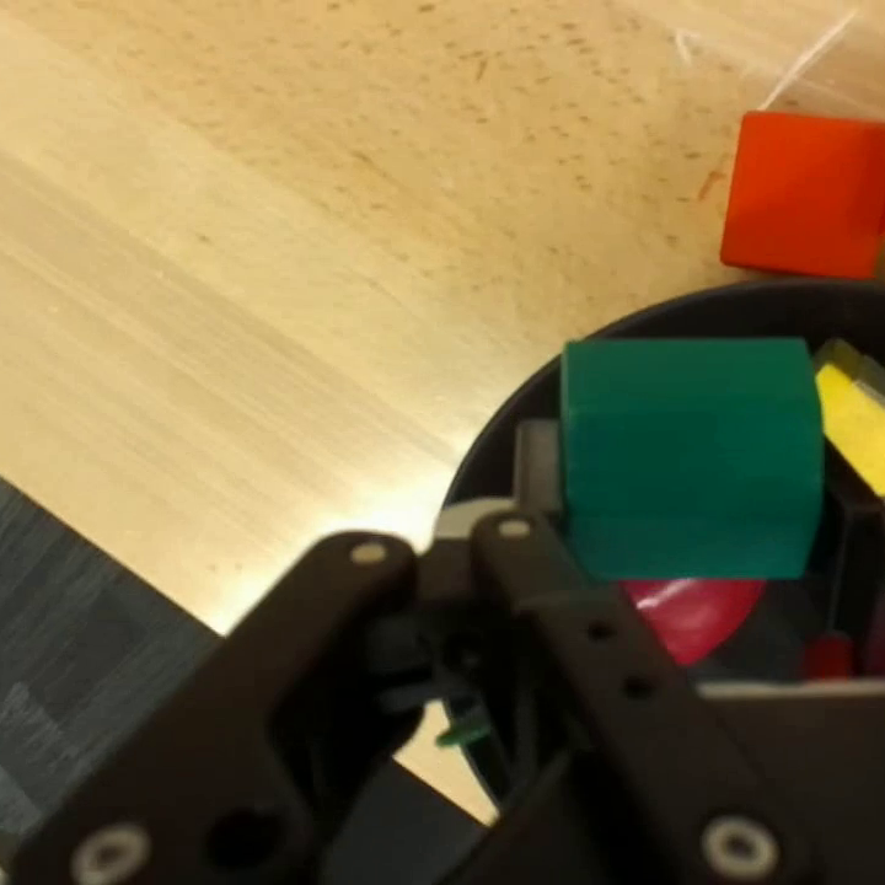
The true width of the green block near (691,409) is 42 mm.
From the viewpoint of this photo, the green block near (691,409) is 147 mm away.
Seen from the camera, the red block near (816,161) lies at a depth of 190 mm.
